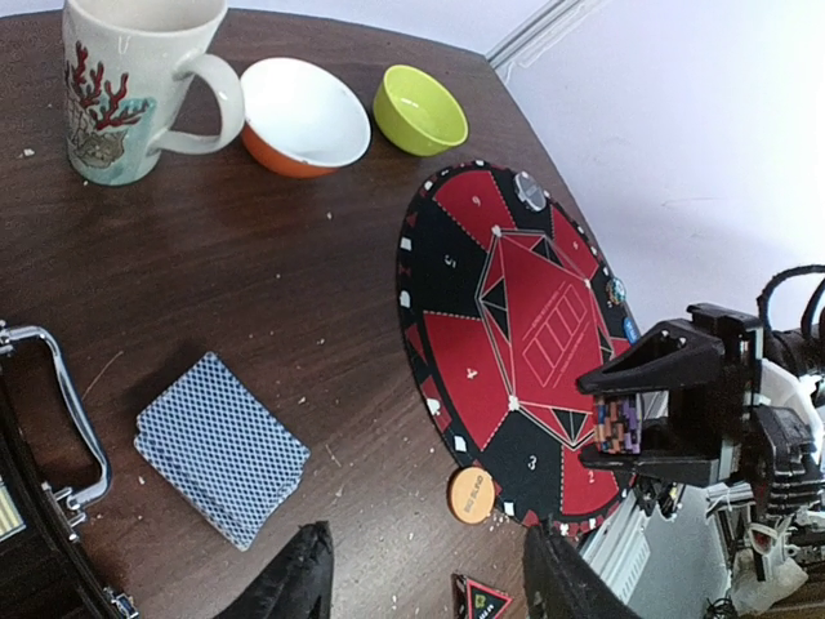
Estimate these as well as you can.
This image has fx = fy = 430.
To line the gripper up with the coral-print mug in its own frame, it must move 14.0 centimetres up.
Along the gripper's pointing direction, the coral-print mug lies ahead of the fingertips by 12.3 centimetres.
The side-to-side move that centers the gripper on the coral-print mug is 14.1 centimetres to the left.
